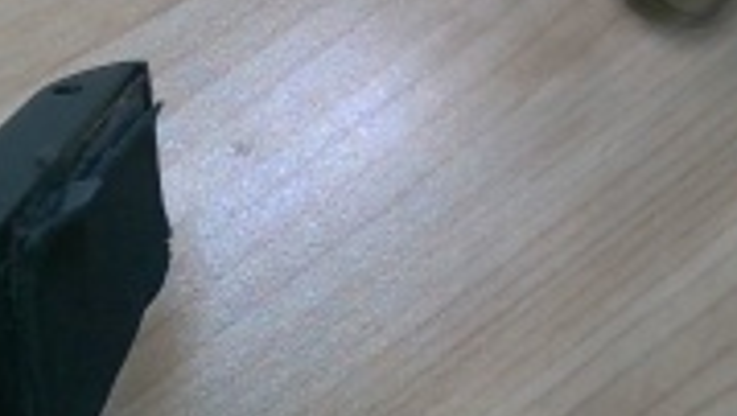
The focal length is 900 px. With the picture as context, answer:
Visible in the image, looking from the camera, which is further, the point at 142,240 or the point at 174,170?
the point at 174,170

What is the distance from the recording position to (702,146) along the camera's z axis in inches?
5.48

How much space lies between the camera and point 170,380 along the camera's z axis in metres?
0.118

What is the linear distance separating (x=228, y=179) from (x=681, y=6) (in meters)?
0.077

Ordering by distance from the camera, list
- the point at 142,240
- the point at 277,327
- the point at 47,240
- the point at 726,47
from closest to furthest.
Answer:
1. the point at 47,240
2. the point at 142,240
3. the point at 277,327
4. the point at 726,47

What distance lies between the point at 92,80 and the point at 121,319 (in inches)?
0.99

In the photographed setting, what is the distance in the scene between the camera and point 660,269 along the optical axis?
131mm

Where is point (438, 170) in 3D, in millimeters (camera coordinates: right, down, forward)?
(10, -6, 132)

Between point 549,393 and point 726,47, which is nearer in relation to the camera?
point 549,393

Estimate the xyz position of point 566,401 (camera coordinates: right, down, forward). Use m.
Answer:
(0.027, 0.026, 0.124)

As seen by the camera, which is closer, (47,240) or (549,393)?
(47,240)

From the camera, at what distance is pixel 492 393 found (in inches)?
4.84

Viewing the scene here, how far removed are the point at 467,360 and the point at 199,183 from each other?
1.75 inches

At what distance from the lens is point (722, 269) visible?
0.436ft

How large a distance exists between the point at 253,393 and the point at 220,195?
0.027 m

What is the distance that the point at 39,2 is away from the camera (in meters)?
0.132

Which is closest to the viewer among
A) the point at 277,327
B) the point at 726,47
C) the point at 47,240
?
the point at 47,240

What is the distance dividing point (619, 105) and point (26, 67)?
9.0 centimetres

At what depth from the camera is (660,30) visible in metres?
0.145

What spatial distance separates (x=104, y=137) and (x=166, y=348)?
1.56 inches

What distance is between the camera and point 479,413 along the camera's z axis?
122mm

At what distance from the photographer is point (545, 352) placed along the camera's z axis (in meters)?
0.126

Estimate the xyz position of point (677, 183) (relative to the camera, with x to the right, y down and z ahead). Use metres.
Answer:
(0.048, -0.004, 0.136)
